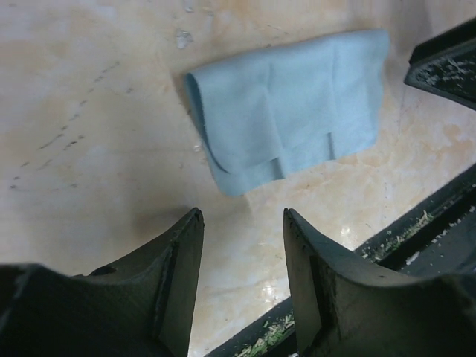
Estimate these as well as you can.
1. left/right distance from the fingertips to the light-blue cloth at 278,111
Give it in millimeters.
19 mm right
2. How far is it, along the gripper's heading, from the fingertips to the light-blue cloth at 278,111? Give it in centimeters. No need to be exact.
5 cm
